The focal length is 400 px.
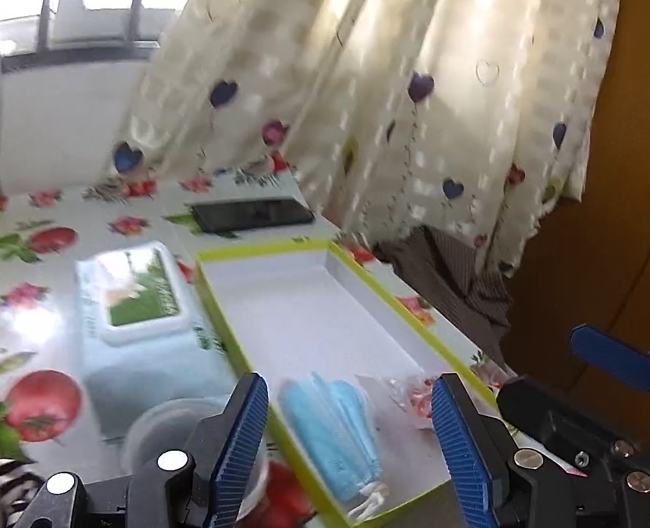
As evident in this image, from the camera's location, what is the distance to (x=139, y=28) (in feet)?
1.530

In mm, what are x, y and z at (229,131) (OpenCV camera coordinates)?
(-146, -201, 563)

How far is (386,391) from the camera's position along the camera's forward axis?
29.9cm

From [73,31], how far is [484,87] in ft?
2.437

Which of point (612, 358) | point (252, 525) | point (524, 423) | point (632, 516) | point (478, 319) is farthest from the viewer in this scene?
point (478, 319)

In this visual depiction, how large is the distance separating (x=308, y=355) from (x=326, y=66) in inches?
17.64

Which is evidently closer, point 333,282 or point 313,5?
point 333,282

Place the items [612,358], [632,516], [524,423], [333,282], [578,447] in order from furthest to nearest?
1. [333,282]
2. [612,358]
3. [524,423]
4. [578,447]
5. [632,516]

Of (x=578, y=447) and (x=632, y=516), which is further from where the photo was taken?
(x=578, y=447)

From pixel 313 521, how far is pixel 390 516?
1.82 inches

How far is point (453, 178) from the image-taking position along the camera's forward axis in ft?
2.632

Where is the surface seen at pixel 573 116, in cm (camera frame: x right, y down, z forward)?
(55.5, -34.2, 72.3)

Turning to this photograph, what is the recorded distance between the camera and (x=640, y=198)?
679mm

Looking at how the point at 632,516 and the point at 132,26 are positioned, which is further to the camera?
the point at 132,26

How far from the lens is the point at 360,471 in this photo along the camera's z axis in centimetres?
20.6

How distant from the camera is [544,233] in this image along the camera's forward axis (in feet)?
2.952

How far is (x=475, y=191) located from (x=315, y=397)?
2.294 feet

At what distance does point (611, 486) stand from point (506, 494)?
2.7 centimetres

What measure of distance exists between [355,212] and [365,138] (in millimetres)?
135

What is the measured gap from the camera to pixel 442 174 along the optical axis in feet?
2.630

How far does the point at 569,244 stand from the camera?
33.37 inches

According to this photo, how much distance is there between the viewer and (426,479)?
231 mm

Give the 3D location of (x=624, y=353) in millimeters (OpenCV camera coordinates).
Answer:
(152, 44, 155)
